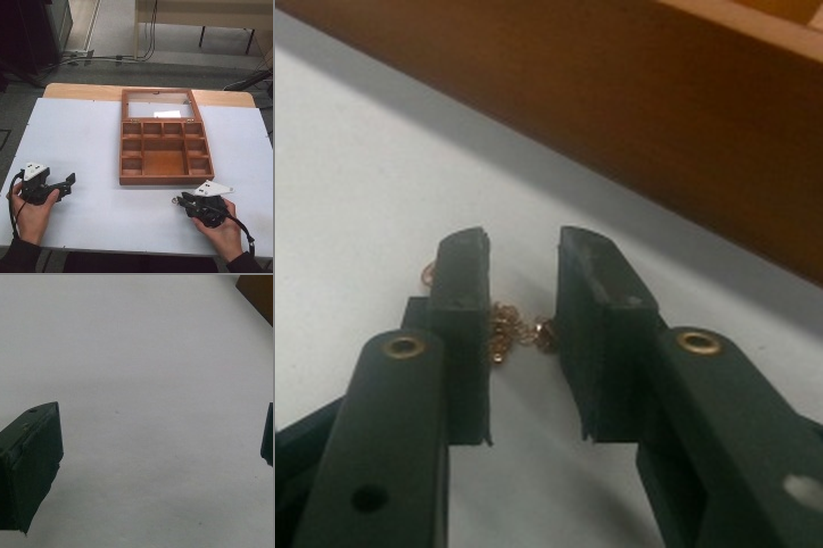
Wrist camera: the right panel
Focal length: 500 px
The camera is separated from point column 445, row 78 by 0.14 meters.
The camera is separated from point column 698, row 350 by 0.07 meters.
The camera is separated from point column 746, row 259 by 0.13 meters.
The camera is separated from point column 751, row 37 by 0.09 meters.
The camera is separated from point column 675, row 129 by 0.11 meters.
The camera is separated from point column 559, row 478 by 0.10 meters.
